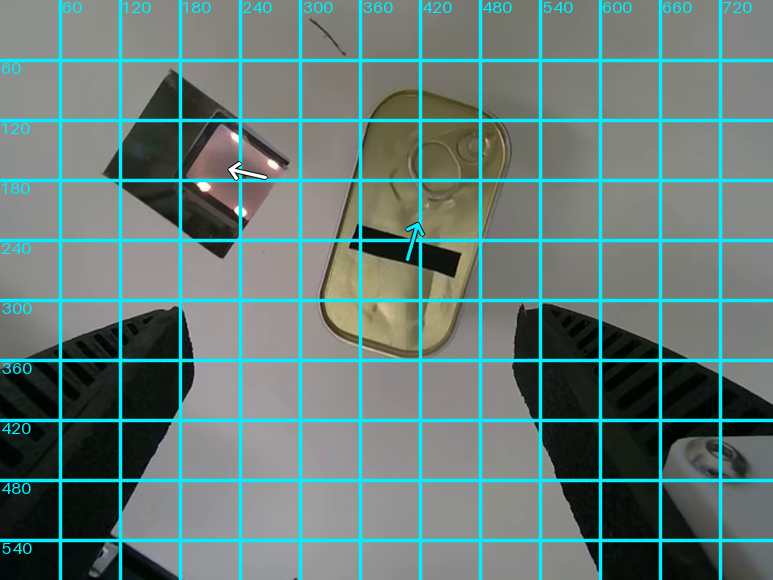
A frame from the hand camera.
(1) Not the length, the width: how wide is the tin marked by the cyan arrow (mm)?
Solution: ~55 mm
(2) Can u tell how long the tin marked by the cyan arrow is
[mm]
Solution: ~100 mm
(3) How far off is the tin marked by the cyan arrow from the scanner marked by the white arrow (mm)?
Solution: ~102 mm
